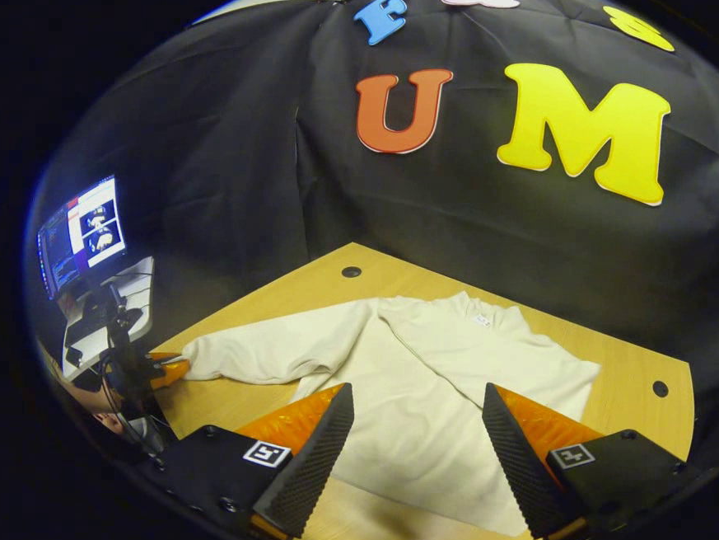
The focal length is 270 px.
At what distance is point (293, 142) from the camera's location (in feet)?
2.873

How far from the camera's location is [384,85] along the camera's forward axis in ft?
1.904

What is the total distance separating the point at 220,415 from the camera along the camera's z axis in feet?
1.126

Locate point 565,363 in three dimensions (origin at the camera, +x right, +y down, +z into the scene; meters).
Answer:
(0.372, 0.200, 0.348)

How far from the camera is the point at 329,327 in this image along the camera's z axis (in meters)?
0.521

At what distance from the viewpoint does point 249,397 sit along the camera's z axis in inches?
14.98

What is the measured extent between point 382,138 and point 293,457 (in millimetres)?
782

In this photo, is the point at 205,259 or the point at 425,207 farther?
the point at 205,259

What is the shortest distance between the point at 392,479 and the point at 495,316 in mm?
431

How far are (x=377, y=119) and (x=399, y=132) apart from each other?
0.102 metres

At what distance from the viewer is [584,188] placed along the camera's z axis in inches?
13.74

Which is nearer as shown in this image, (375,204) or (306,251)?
(375,204)

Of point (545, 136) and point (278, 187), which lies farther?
point (278, 187)

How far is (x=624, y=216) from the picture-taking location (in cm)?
30.1

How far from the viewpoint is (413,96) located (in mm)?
540

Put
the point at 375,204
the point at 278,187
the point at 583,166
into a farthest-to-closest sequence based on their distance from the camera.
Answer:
the point at 278,187
the point at 375,204
the point at 583,166

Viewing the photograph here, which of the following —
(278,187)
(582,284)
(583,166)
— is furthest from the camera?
(278,187)

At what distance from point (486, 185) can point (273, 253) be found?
0.828m

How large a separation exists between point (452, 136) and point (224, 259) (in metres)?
0.938

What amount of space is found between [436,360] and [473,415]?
0.445 feet

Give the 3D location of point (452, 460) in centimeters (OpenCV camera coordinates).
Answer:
(10.1, 27.7, 23.8)

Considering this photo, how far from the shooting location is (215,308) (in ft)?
3.497

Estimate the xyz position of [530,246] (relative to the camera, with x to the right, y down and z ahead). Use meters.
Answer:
(0.372, -0.066, 0.490)
